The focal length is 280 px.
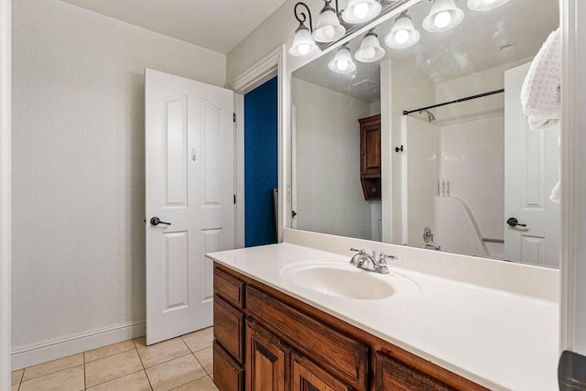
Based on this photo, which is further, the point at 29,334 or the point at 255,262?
the point at 29,334

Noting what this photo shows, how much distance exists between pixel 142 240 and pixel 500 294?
2310mm

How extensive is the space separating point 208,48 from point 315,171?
66.6 inches

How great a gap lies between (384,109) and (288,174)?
76cm

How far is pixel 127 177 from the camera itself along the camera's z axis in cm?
217

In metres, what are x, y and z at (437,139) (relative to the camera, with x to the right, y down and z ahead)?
(0.59, -0.23, 1.13)

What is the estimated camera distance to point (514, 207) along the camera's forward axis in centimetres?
92

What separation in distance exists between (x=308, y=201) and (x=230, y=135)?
45.0 inches

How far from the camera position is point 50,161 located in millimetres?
1885

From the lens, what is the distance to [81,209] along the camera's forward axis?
1.99 meters

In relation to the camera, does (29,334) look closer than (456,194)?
No

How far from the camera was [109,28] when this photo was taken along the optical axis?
2.07 metres

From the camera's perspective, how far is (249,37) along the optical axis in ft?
7.46

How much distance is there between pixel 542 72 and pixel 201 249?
2281 mm

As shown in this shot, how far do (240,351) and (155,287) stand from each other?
115cm

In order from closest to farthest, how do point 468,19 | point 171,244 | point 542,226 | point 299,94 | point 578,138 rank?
point 578,138 → point 542,226 → point 468,19 → point 299,94 → point 171,244

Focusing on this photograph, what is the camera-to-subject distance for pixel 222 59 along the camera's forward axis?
2.64 m

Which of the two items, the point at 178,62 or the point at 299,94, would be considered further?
the point at 178,62

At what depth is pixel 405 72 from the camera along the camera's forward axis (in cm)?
125

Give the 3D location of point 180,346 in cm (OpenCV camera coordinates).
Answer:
(-83, 112, 204)

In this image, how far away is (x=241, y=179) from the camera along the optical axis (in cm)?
261

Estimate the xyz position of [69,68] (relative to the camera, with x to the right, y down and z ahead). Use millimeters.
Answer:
(-1569, -892, 1934)

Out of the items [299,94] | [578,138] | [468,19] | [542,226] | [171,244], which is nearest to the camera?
[578,138]
